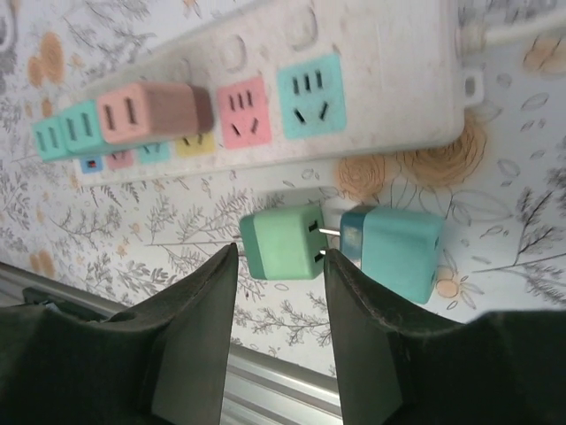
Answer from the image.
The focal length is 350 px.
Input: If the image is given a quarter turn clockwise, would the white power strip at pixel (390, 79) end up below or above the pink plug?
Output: below
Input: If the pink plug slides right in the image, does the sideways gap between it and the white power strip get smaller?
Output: yes
